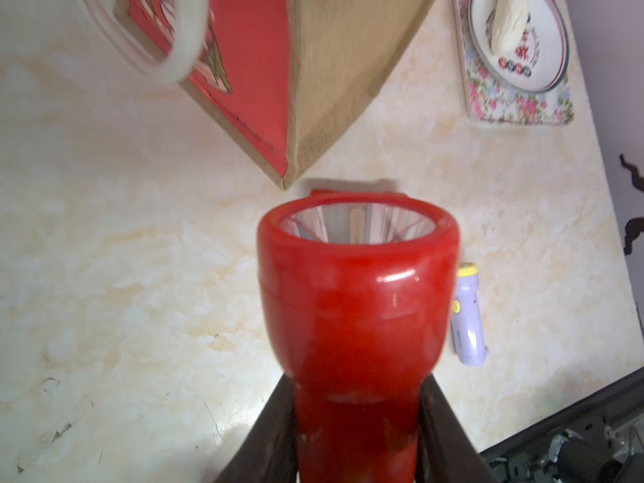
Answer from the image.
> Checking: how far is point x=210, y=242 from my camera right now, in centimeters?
31.4 centimeters.
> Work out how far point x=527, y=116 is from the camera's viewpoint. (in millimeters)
408 millimeters.
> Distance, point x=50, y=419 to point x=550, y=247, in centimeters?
65.0 centimeters.
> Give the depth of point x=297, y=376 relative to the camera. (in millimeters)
62 millimeters.
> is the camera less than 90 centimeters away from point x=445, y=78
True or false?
True.
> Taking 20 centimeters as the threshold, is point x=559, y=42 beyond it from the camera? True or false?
True.
